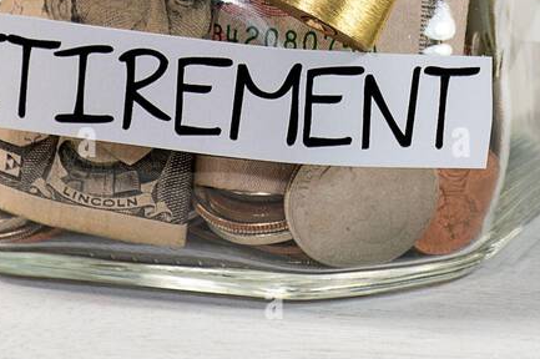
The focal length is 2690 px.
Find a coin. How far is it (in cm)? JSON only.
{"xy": [359, 211], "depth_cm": 42.8}
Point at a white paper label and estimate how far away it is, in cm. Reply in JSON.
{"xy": [197, 90], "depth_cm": 41.7}
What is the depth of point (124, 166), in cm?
42.5
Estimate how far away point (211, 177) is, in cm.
42.5
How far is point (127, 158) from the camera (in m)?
0.424
